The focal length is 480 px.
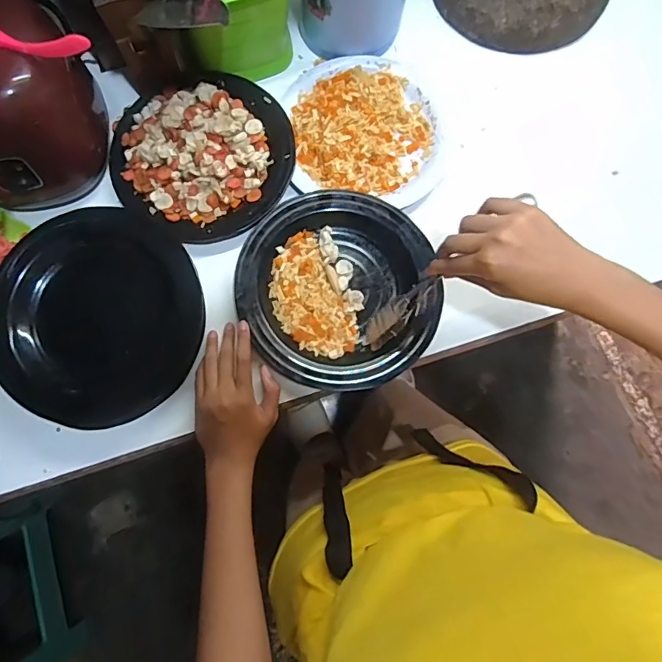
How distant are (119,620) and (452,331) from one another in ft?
4.00

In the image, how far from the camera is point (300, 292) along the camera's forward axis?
552mm

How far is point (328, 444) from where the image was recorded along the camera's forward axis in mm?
1326

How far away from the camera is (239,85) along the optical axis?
1.866 feet

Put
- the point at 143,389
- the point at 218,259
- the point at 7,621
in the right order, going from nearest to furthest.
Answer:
the point at 143,389
the point at 218,259
the point at 7,621

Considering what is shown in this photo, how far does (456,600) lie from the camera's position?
280 millimetres

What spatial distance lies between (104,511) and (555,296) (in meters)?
1.26

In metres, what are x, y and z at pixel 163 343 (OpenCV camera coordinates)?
(-0.183, 0.011, 0.506)

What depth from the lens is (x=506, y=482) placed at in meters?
0.50

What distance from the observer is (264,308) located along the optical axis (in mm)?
542

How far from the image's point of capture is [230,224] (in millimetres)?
552

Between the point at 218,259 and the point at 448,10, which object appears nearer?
the point at 218,259

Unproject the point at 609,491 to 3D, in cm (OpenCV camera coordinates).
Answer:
(70.7, 39.6, 143.8)

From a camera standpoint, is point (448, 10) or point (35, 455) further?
point (448, 10)

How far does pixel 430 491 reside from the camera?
497 millimetres

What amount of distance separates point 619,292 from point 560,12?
1.444 feet

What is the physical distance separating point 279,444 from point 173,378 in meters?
0.80

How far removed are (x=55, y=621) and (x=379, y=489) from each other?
3.246 ft

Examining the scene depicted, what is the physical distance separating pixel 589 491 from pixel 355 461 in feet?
2.16

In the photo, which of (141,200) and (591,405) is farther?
(591,405)

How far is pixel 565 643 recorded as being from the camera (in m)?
0.23

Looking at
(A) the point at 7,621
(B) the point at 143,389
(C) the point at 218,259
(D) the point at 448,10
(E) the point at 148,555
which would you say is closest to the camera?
(B) the point at 143,389

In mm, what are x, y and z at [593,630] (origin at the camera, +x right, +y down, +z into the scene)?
(104, 119, 234)
